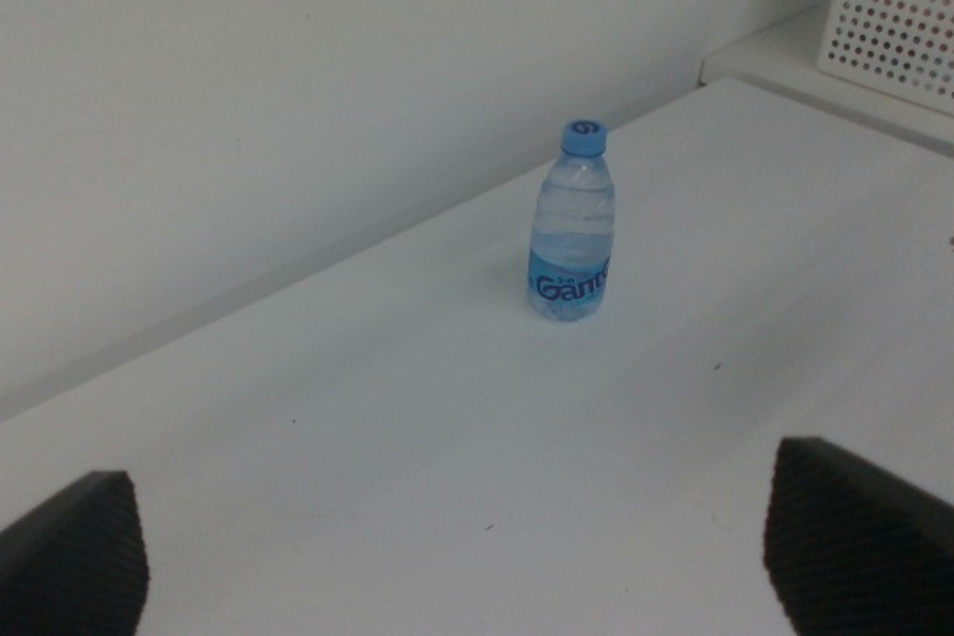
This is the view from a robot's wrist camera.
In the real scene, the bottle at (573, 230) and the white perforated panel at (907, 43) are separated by 56 centimetres, point to point.
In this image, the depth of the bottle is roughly 59 centimetres.
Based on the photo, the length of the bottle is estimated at 16 centimetres.
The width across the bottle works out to 6 centimetres.
